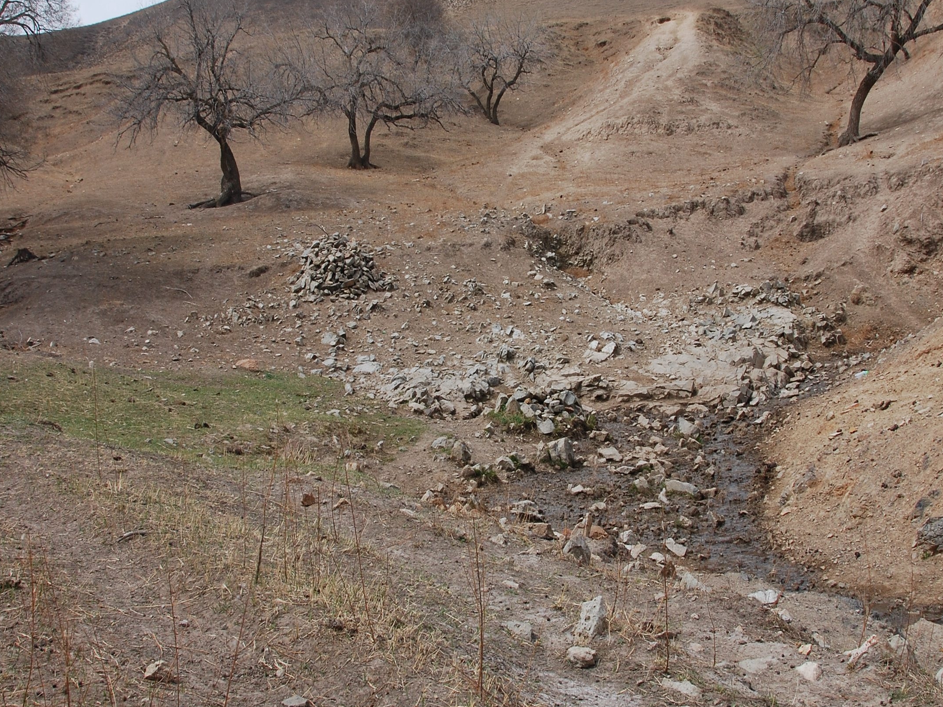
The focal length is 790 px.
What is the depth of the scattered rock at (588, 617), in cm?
534.4
